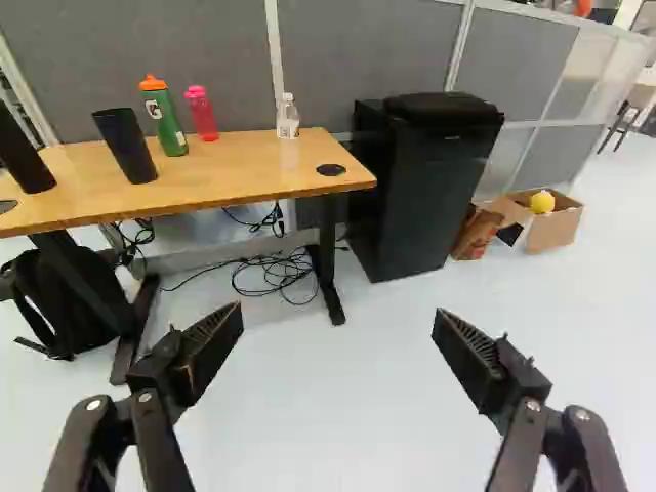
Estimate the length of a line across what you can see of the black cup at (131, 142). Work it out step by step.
True size ≈ 7.9 cm
Edge pixels: (111, 151), (142, 138)
Apparent size = √((142 - 111)² + (151 - 138)²) = 34 px
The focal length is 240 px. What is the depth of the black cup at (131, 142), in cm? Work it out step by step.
Depth = focal length × true size / apparent size = 240 × 7.9 / 34 = 55.8 cm
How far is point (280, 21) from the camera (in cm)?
89.8
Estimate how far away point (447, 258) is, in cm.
154.4
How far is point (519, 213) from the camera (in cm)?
146.3
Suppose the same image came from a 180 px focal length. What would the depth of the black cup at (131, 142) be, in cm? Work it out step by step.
Depth = focal length × true size / apparent size = 180 × 7.9 / 34 = 41.8 cm
